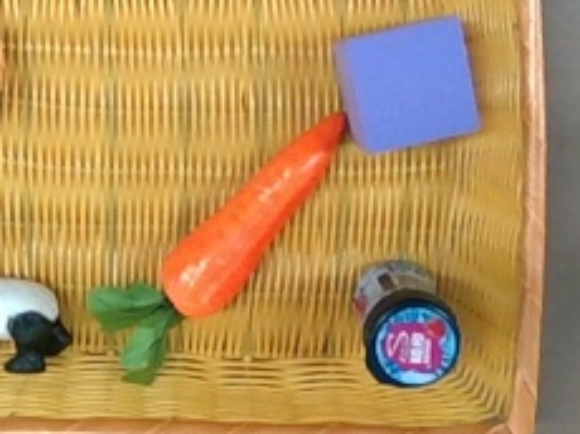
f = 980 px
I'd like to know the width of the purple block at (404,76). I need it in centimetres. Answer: Width-wise, the purple block at (404,76) comes in at 6.6 centimetres.
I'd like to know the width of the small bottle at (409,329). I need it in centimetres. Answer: Width-wise, the small bottle at (409,329) comes in at 4.6 centimetres.
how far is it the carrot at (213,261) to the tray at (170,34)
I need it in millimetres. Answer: In the real scene, the carrot at (213,261) and the tray at (170,34) are separated by 133 millimetres, point to point.
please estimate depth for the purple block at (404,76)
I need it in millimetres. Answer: The purple block at (404,76) sits 502 millimetres from the camera.
